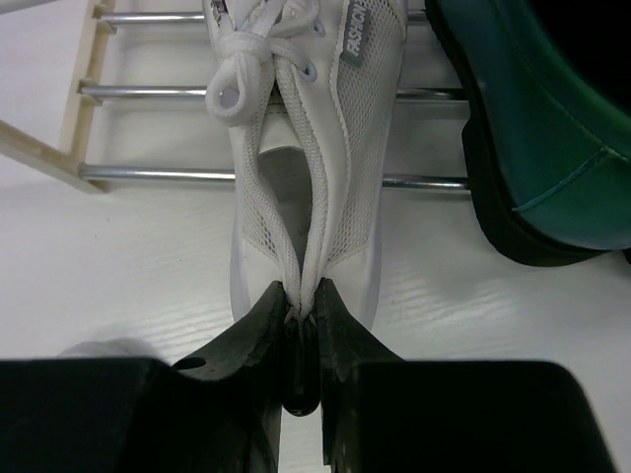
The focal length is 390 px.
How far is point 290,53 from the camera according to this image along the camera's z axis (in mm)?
116

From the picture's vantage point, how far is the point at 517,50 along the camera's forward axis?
156 millimetres

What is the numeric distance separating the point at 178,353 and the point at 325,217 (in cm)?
16.9

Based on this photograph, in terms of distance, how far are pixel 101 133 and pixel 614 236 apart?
0.317 m

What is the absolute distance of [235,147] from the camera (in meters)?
0.124

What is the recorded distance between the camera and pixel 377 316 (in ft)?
0.789

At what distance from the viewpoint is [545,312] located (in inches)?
9.14

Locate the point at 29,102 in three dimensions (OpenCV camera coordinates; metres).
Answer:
(-0.223, -0.105, 0.297)

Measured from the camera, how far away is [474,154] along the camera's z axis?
8.20 inches

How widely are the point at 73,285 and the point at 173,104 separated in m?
0.145

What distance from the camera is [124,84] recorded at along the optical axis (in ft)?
0.956

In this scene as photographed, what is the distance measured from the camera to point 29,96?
0.980 ft

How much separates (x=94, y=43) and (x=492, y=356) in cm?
33.3

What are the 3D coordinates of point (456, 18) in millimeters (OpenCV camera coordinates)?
(76, -121, 210)

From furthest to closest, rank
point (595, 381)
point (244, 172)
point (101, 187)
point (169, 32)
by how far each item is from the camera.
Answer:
1. point (169, 32)
2. point (101, 187)
3. point (595, 381)
4. point (244, 172)

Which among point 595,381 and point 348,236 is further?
point 595,381

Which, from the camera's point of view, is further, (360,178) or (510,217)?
(510,217)
